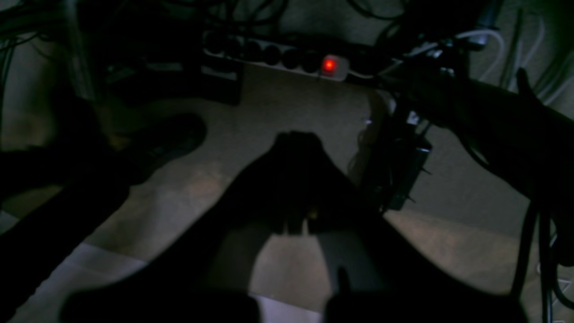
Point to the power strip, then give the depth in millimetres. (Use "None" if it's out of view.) column 287, row 56, 497 mm
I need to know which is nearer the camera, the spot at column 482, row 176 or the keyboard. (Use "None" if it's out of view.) None
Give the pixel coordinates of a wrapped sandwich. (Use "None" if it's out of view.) None
